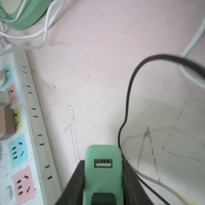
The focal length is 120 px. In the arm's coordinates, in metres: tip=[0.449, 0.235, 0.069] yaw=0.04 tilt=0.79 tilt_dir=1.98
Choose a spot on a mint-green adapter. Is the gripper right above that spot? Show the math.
Mint-green adapter: at (102, 177)
Spot straight below the gripper: (102, 166)
Gap right in the picture: about 0.006 m
Gap up in the picture: about -0.001 m
Picture right, in the arm's axes = (cos(yaw), sin(yaw)) = (cos(0.04), sin(0.04)) = (0.999, 0.040)
Picture up, in the arm's axes = (-sin(yaw), cos(yaw)) = (-0.040, 0.999)
Move = gap right * picture right + gap up * picture up = 0.006 * (0.999, 0.040) + (-0.001) * (-0.040, 0.999) = (0.006, -0.001) m
Target = tip + move = (0.449, 0.235) + (0.006, -0.001) = (0.455, 0.234) m
Distance to move = sqrt(0.006^2 + (-0.001)^2) = 0.006 m
Lined up (within 0.02 m)? 0.006 < 0.02, so yes
